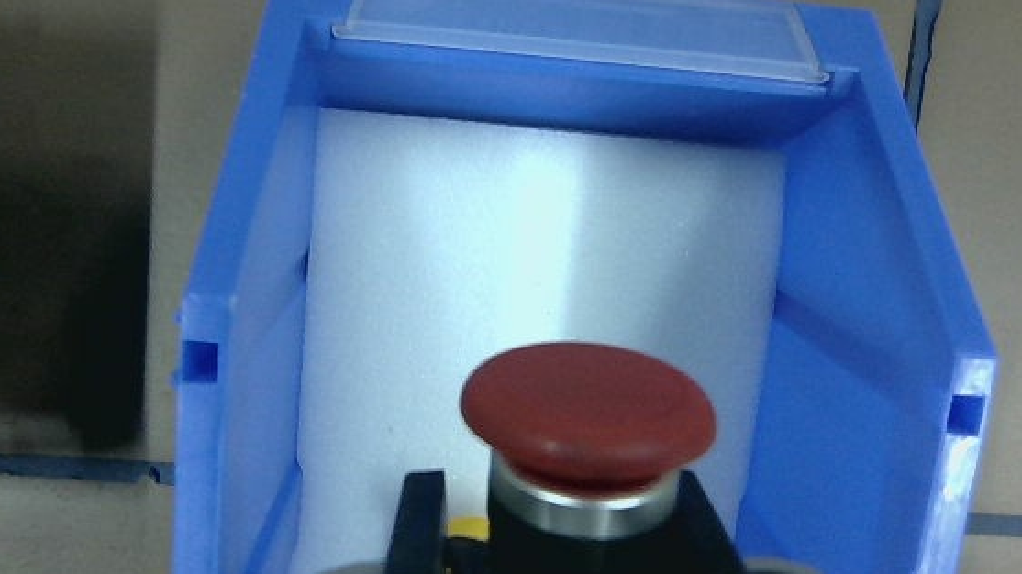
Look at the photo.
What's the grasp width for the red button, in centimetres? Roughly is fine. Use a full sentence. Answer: A gripper closing on the red button needs an opening of about 4 cm.
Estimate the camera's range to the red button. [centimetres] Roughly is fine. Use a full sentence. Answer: The camera is separated from the red button by 13 cm.
